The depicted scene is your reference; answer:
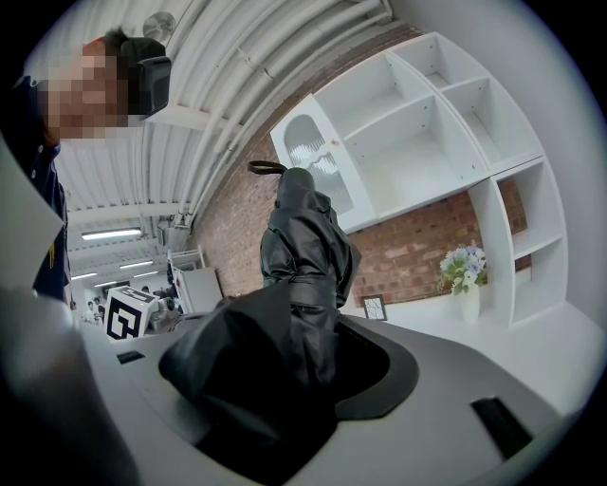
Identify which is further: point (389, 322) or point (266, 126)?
point (266, 126)

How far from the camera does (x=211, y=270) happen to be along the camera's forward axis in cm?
199.7

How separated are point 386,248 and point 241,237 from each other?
1367 mm

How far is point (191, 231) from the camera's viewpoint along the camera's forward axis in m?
2.74

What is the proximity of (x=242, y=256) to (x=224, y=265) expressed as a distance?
56.8cm

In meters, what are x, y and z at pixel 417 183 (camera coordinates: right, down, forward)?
(0.509, -0.263, 0.502)

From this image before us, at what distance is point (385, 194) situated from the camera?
597 millimetres

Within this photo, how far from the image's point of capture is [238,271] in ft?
5.36

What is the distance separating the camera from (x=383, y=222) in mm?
676

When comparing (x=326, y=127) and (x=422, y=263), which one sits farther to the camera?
(x=422, y=263)

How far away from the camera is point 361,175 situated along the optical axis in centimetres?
45.3

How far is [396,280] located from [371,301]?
0.18m

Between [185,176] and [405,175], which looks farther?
[185,176]

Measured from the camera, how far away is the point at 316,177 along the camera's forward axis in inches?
21.29

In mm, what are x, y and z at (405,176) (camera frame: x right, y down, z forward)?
(467, -303, 528)

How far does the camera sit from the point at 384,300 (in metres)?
0.71

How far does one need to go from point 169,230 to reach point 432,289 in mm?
3826

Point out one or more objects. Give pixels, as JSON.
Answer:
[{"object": "white shelving", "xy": [489, 227]}, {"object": "folded black umbrella", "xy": [302, 256]}]
